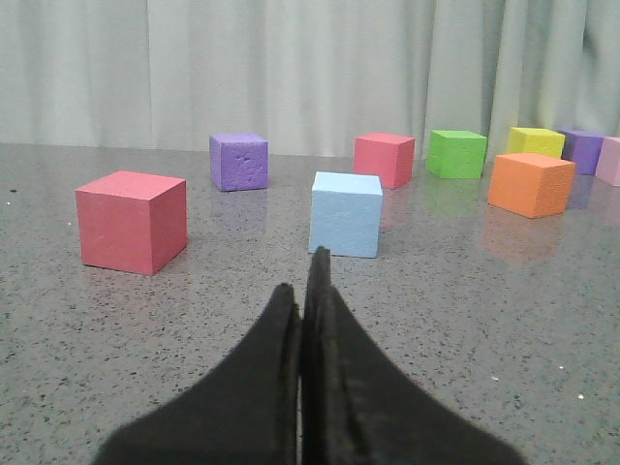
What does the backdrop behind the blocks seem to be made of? It looks like pale fabric hanging in folds, like a curtain.
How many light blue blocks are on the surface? Just one
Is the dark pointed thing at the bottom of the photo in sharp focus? No, it is blurry, especially toward the bottom edge.
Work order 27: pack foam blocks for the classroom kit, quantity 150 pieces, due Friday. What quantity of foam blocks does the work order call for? 150 pieces
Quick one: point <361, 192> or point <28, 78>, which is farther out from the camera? point <28, 78>
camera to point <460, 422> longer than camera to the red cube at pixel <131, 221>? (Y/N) N
